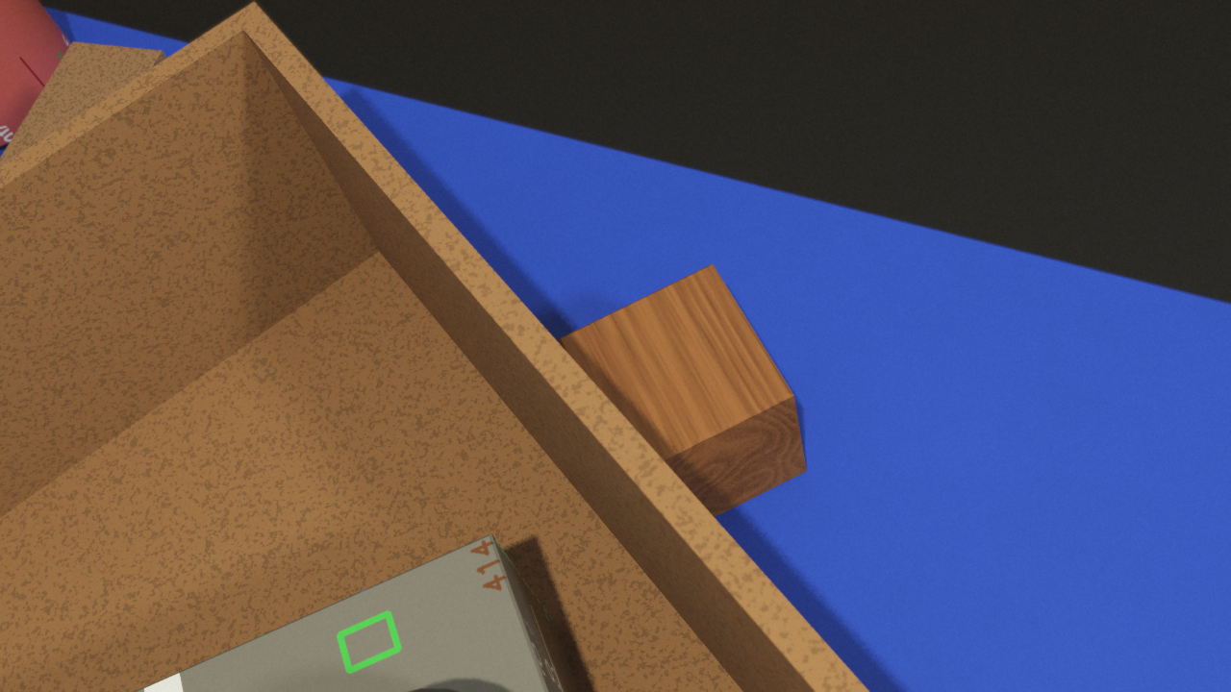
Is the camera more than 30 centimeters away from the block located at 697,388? yes
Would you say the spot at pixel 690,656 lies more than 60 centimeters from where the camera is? no
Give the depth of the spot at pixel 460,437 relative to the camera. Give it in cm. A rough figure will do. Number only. 44
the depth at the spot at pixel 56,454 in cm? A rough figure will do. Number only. 46
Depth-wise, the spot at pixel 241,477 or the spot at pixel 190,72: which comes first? spot at pixel 190,72
